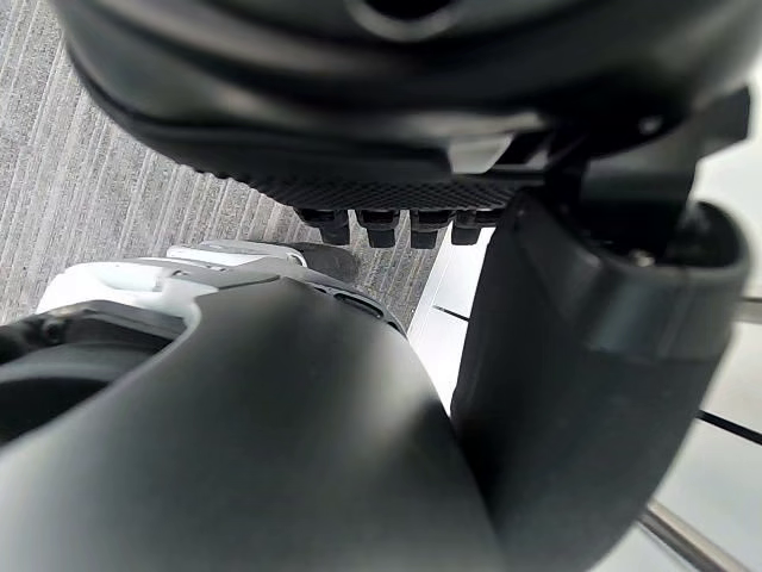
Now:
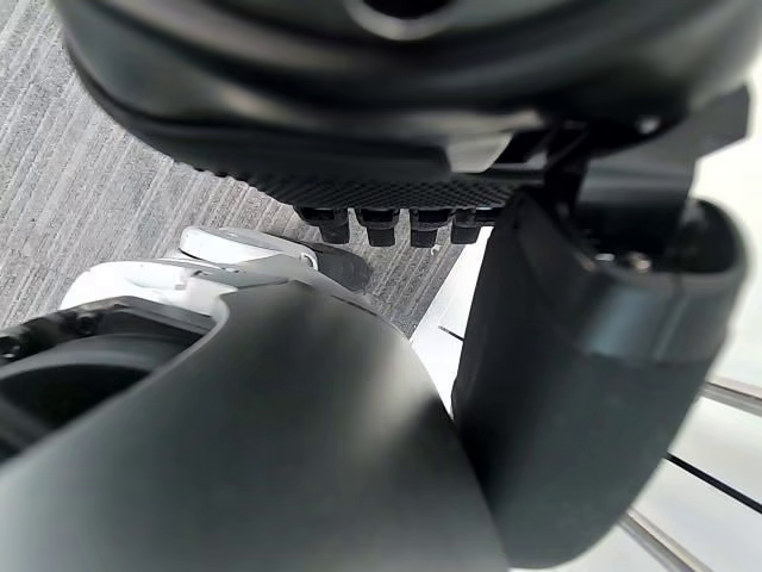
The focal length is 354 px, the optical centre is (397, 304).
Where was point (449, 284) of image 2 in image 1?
[439, 260]
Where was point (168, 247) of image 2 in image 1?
hidden
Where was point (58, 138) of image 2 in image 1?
[32, 185]
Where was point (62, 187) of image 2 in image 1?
[44, 231]
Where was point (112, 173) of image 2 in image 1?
[88, 209]
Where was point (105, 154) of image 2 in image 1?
[78, 192]
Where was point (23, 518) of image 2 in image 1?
out of view
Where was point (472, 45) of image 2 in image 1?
on the gripper
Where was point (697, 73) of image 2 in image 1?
on the gripper
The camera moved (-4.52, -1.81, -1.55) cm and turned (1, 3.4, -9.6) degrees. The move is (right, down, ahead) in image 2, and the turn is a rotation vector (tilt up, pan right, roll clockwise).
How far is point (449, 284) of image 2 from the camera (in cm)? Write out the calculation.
In image 1: (439, 260)
Lens distortion: small
Without the rotation = (439, 260) rotated by (-1, -3.4, 9.6) degrees = (424, 272)
Parallax in x = 424 - 449 = -25 px
Pixels from centre = 424 - 397 = 27 px
Depth = (focal length * move right - pixels from centre * move ahead) / parallax = (354 * (-4.52) - 27 * (-1.55)) / (-25) = (-1600.08 - (-41.85)) / (-25) = -1558.23 / (-25) = 62.3 cm
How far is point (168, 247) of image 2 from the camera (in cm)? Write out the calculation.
In image 1: hidden, so can't triangulate
Estimated depth: about 54.7 cm
